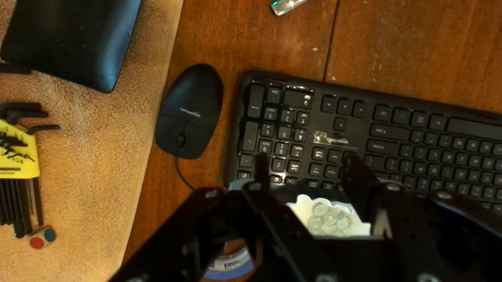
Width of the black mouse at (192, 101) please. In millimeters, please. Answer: 61 mm
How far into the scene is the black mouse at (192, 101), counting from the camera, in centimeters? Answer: 29.6 cm
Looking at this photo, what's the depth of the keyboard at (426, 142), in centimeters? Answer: 34.8 cm
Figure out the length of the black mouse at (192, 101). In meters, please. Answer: 0.105 m
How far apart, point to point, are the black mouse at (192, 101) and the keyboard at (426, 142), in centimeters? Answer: 27.9 cm
